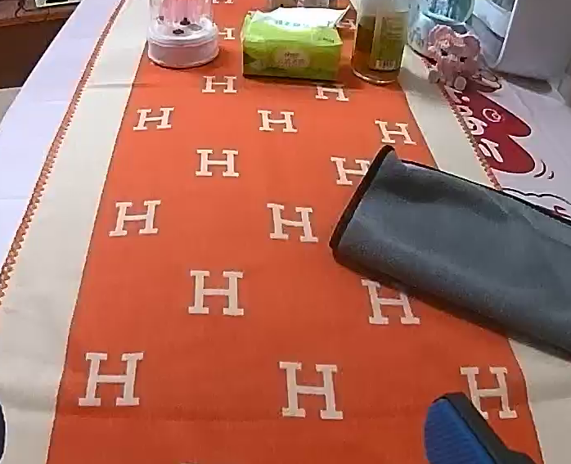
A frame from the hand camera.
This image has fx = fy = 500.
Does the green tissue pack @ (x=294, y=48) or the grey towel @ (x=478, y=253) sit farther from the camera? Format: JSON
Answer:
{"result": "green tissue pack"}
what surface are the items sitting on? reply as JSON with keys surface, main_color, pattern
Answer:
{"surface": "cloth-covered table", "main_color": "orange", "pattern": "cream letter H repeated"}
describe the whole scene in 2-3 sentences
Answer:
A table is covered by an orange cloth with cream H letters and cream borders, laid over a white cover with some red print. A folded grey cloth with dark edging lies on the right, and a green tissue pack, a bottle of amber liquid, a clear and pink container and a small pink figurine are at the far end. Blue and black gripper parts show at the bottom edge.
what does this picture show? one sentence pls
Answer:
A wrist or gripper camera view of a tabletop with a folded cloth on the right and a few small household items lined up at the back.
